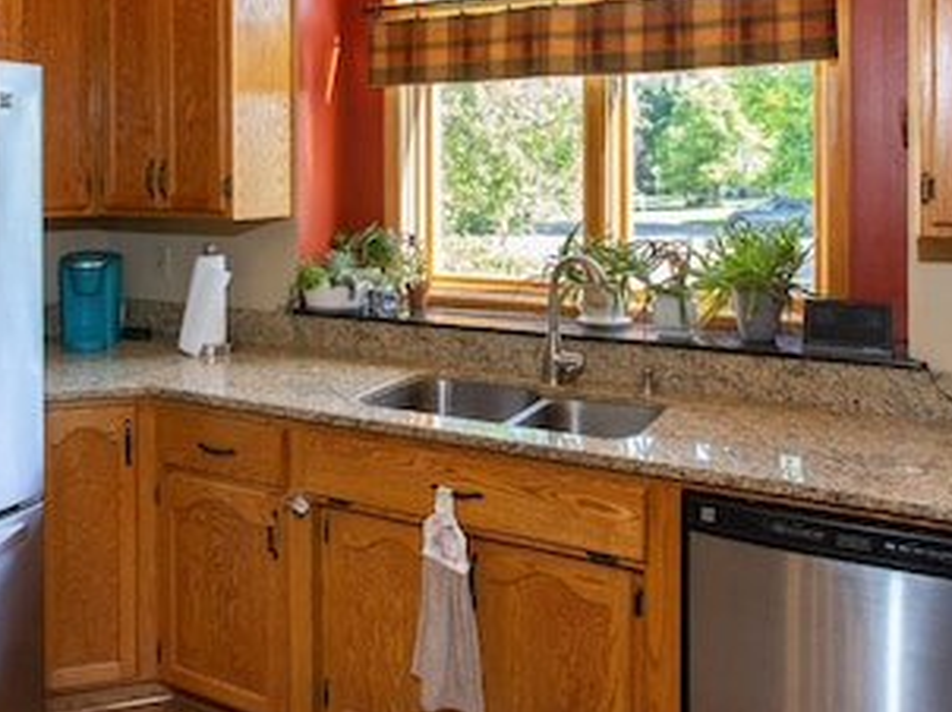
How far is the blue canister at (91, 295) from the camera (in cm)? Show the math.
Edge pixels: (91, 250), (91, 353)
Real size: about 34.5 cm
Size in pixels = 353 - 250 = 103 px
Focal length: about 950 px
Depth = focal length * real size / size in pixels = 950 * 34.5 / 103 = 318.2 cm
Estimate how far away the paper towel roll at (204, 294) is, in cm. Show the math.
Edge pixels: (209, 245), (202, 356)
Real size: about 35.6 cm
Size in pixels = sqrt((209 - 202)^2 + (356 - 245)^2) = 111 px
Depth = focal length * real size / size in pixels = 950 * 35.6 / 111 = 304.7 cm
